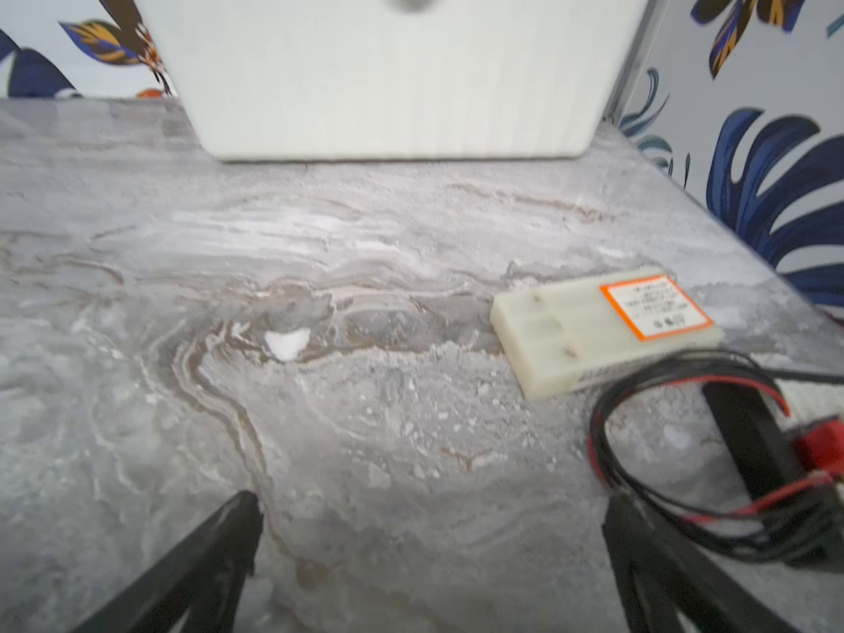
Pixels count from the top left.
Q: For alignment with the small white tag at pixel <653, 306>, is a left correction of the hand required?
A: no
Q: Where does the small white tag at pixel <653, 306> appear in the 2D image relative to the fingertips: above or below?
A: above
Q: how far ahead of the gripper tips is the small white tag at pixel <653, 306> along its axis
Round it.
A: roughly 0.10 meters
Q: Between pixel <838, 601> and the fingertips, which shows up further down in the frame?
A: pixel <838, 601>
